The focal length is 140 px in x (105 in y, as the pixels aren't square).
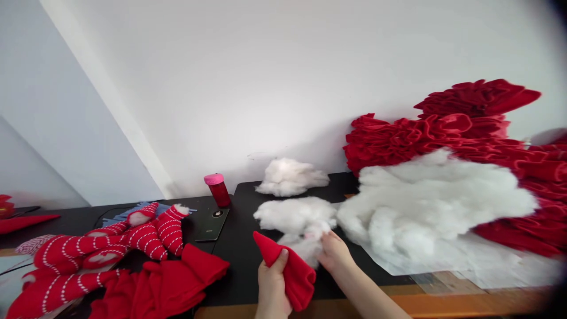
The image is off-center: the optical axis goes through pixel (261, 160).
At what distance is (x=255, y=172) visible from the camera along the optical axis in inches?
29.52

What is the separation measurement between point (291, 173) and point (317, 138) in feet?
1.169

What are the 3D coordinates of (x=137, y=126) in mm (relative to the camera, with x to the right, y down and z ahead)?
(-598, -219, 676)

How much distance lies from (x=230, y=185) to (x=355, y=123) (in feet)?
2.420

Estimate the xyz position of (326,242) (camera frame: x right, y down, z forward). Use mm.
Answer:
(137, 230, 293)

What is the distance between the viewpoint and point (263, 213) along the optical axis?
1.493 feet

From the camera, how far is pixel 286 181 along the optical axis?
1.953 ft

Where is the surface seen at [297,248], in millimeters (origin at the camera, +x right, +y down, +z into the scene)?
(79, 251, 298)

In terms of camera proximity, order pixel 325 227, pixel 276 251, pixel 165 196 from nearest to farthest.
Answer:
1. pixel 276 251
2. pixel 325 227
3. pixel 165 196

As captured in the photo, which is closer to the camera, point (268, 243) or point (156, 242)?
point (268, 243)

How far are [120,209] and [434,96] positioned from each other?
4.665 feet

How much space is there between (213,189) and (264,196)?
22.8 centimetres

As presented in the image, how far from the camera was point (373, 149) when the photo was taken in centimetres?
50.5

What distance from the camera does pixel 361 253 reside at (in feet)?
1.101

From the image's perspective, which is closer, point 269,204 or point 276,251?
point 276,251

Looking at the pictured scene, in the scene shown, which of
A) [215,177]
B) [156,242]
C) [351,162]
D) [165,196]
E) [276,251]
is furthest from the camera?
[165,196]

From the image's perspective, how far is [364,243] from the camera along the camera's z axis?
0.343 meters

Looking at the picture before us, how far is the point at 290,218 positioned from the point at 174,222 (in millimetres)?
388

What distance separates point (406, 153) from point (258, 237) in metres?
0.515

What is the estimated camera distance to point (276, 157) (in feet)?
2.448

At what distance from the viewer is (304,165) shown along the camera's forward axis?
59.5 centimetres

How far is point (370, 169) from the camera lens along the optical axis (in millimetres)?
478
